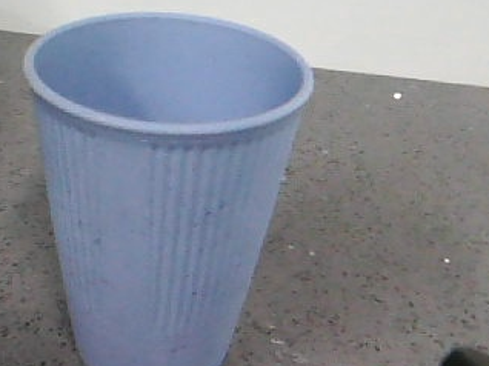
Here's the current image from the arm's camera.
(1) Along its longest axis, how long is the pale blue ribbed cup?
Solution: 11.9 cm.
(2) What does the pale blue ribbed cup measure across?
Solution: 6.6 cm.
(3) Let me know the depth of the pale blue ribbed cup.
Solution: 25.3 cm.
